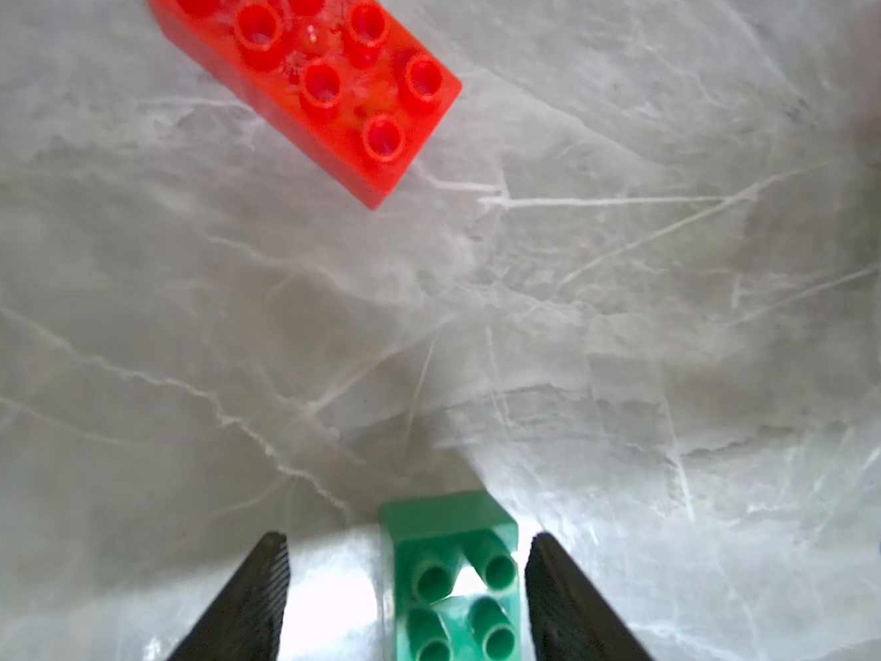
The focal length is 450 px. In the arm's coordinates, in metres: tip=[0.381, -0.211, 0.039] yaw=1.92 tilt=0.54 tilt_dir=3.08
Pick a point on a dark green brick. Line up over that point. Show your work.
Dark green brick: at (451, 594)
Spot straight below the gripper: (398, 542)
Gap right in the picture ~ 0.011 m
Gap up in the picture ~ -0.010 m
Picture right, in the arm's axes = (cos(yaw), sin(yaw)) = (cos(1.92), sin(1.92)) = (-0.342, 0.940)
Picture up, in the arm's axes = (-sin(yaw), cos(yaw)) = (-0.940, -0.342)
Move = gap right * picture right + gap up * picture up = 0.011 * (-0.342, 0.940) + (-0.010) * (-0.940, -0.342) = (0.006, 0.014) m
Goal = tip + move = (0.381, -0.211) + (0.006, 0.014) = (0.387, -0.197) m
Distance to move = sqrt(0.006**2 + 0.014**2) = 0.015 m
Already lined up (within 0.02 m)? 0.015 < 0.02, so yes
